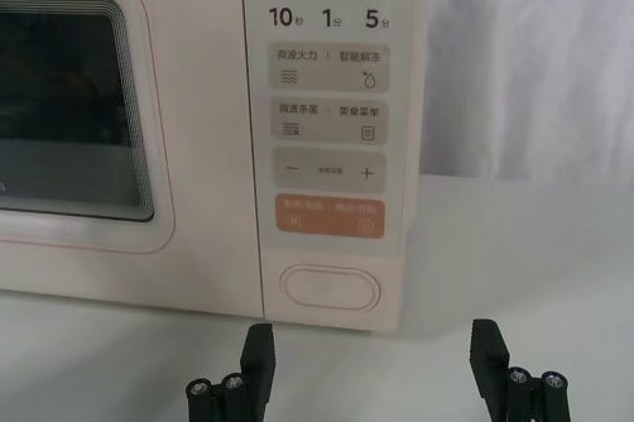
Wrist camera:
Report the depth value at the button. Answer: 28.4 cm
Whats the length of the button Answer: 5.8 cm
